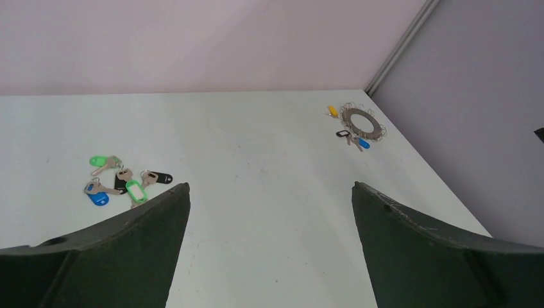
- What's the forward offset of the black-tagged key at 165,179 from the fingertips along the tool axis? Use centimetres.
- About 21.9 cm.
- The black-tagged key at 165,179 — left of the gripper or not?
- Yes.
